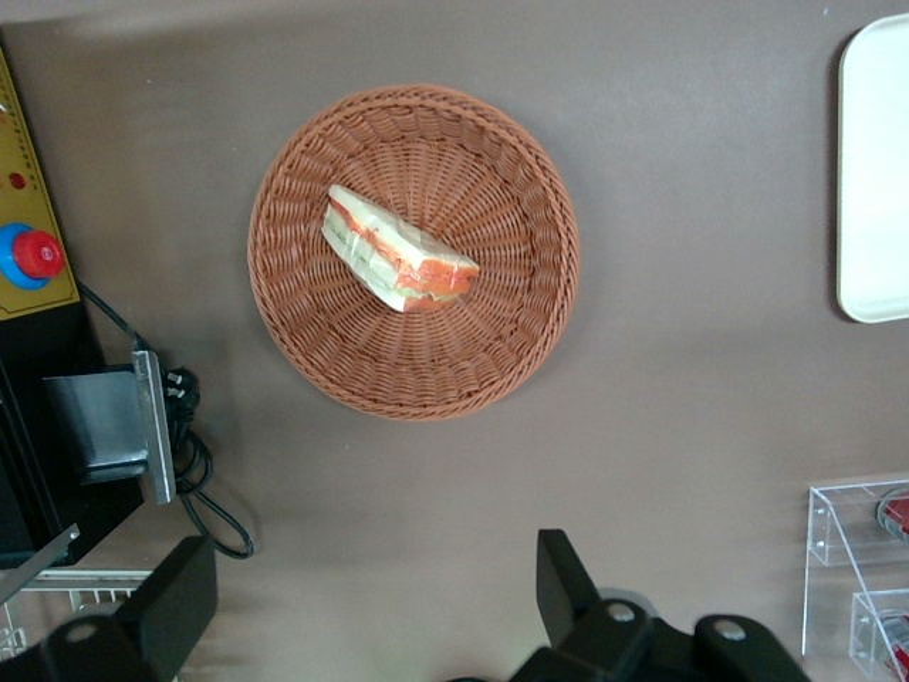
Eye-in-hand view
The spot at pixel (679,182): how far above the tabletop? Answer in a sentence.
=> Its height is 0 millimetres.
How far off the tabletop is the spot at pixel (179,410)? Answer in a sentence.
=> Its height is 25 millimetres.
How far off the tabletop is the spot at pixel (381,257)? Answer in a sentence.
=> It's 107 millimetres up.
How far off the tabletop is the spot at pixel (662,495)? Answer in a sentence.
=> It's 0 millimetres up.
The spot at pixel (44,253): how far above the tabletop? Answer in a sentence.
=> Its height is 70 millimetres.
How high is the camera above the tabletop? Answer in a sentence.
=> It's 544 millimetres up.
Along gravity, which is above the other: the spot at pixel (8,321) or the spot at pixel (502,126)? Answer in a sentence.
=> It's the spot at pixel (8,321).
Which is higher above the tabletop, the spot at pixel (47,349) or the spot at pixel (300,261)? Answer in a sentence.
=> The spot at pixel (47,349) is higher.
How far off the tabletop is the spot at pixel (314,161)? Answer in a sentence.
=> Its height is 35 millimetres.
